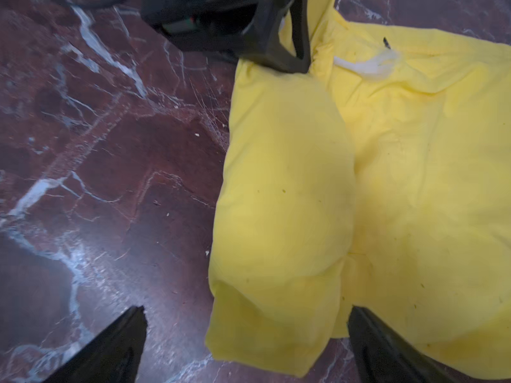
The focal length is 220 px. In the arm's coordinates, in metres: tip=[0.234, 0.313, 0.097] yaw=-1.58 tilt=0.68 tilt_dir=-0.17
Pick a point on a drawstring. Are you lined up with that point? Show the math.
Drawstring: pixel (366, 66)
Spot straight below the gripper: (235, 279)
Error right in the picture ≈ 0.117 m
Error up in the picture ≈ 0.181 m
Picture right, in the arm's axes = (cos(yaw), sin(yaw)) = (cos(-1.58), sin(-1.58)) = (-0.009, -1.000)
Picture up, in the arm's axes = (-sin(yaw), cos(yaw)) = (1.000, -0.009)
Move = error right * picture right + error up * picture up = 0.117 * (-0.009, -1.000) + 0.181 * (1.000, -0.009) = (0.180, -0.119) m
New position = tip + move = (0.234, 0.313) + (0.180, -0.119) = (0.414, 0.194) m
Length of the move = sqrt(0.180^2 + (-0.119)^2) = 0.216 m
Lined up (within 0.02 m)? 0.216 >= 0.02, so no
